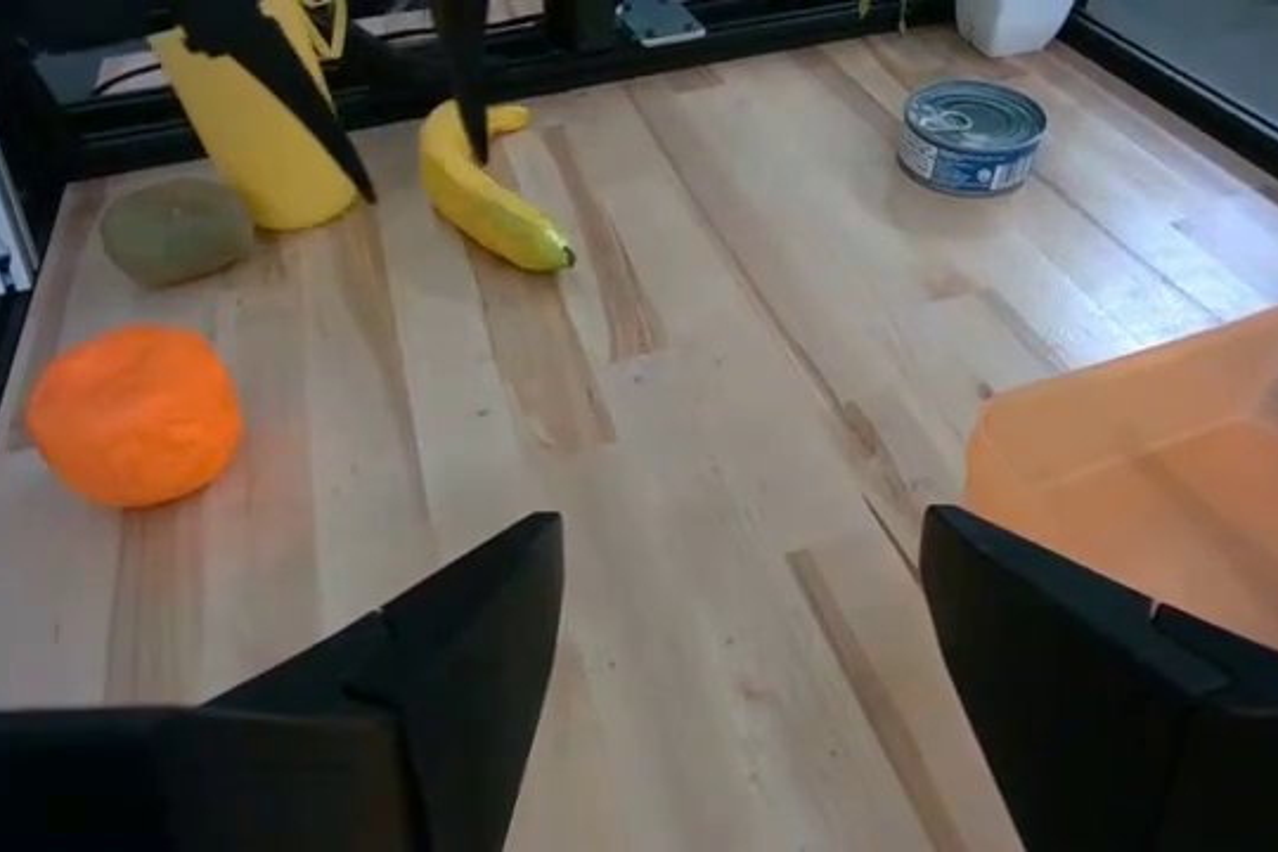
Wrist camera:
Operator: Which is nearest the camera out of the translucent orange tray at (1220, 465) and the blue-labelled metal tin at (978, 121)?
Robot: The translucent orange tray.
